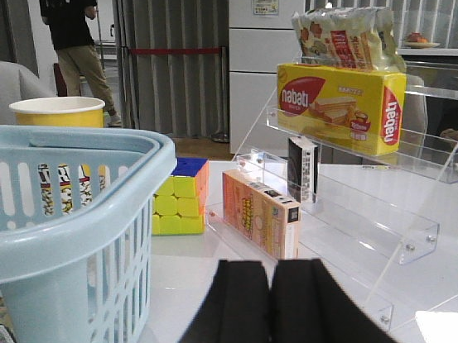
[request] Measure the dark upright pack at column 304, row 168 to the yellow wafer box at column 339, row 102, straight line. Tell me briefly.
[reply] Somewhere around 3.5 in.
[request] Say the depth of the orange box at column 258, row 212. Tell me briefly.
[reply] Looks like 20.4 in.
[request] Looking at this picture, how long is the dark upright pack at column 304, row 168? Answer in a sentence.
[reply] I'd put the dark upright pack at column 304, row 168 at 3.2 in.
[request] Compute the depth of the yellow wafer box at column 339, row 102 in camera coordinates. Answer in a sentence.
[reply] The yellow wafer box at column 339, row 102 sits about 19.3 in away.
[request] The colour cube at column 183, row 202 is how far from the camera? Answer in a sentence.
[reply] Its depth is about 22.2 in.
